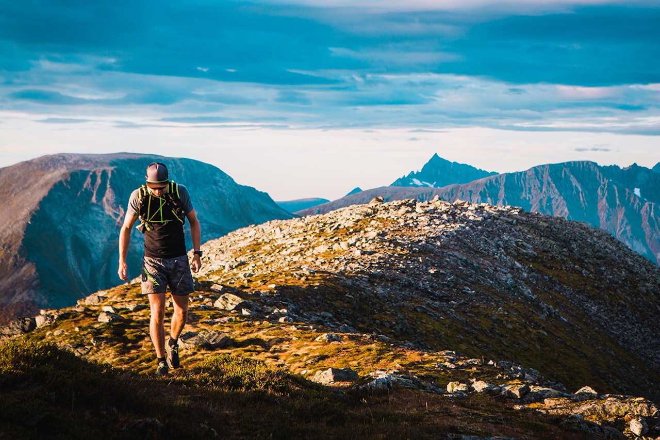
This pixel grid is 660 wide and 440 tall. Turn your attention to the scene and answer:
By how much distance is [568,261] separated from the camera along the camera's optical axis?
177 ft

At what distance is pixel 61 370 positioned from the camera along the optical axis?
8641 millimetres

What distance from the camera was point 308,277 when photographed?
31.0 m

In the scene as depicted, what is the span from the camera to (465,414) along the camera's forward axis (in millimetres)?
10547

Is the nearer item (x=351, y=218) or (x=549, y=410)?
(x=549, y=410)

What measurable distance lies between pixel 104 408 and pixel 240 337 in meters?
11.0

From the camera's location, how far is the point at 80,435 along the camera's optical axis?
7.09 meters

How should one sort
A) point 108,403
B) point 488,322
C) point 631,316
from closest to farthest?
point 108,403
point 488,322
point 631,316

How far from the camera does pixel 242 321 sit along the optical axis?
21.2 m

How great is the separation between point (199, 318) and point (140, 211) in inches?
393

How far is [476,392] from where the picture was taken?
1362cm

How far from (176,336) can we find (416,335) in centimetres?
1638

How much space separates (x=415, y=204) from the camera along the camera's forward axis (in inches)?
2288

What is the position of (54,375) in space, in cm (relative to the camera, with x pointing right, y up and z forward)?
(-467, -264, 838)

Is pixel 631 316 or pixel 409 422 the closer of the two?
pixel 409 422

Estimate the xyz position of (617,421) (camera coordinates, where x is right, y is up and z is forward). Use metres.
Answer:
(6.48, -4.53, 11.15)

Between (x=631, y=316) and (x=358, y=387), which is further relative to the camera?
(x=631, y=316)

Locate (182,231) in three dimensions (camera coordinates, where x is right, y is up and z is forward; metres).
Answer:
(-3.73, -0.29, 12.54)

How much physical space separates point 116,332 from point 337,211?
4839cm

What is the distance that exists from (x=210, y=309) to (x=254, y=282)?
26.9 feet

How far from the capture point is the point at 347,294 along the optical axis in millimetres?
28953

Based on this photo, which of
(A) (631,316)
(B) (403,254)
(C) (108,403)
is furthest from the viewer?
(A) (631,316)

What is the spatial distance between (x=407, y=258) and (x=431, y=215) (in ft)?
48.3
